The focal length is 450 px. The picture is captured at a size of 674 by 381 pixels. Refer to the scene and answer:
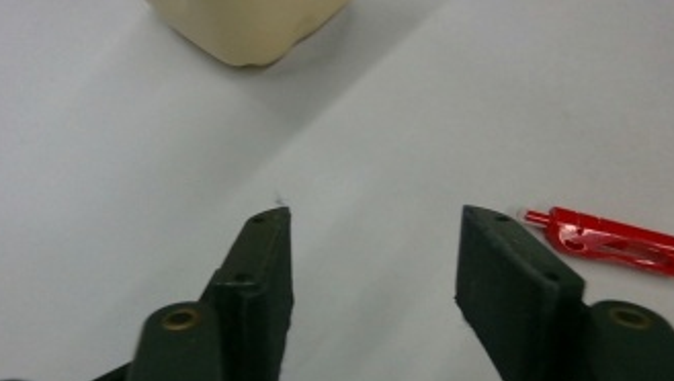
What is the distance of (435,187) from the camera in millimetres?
180

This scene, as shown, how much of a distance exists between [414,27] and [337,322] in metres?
0.148

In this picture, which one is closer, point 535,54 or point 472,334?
point 472,334

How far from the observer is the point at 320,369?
0.482ft

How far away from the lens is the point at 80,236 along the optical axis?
17.0cm

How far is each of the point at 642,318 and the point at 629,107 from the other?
0.167 metres

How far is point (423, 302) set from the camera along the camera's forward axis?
15.8cm

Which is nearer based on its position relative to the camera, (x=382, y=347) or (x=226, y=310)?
(x=226, y=310)

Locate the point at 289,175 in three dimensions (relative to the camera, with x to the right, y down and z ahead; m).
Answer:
(-0.019, -0.006, 0.183)

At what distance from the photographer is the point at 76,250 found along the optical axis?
0.167 meters

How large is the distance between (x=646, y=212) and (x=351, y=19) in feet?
0.515

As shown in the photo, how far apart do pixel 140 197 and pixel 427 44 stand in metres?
0.147

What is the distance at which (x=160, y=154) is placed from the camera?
0.187m

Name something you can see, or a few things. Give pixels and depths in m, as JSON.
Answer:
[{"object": "red pen", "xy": [644, 248], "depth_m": 0.158}]

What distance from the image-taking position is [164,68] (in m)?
0.210

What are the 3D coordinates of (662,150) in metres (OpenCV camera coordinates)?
(0.139, -0.017, 0.188)

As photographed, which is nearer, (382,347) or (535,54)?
(382,347)

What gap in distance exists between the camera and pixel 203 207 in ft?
0.576
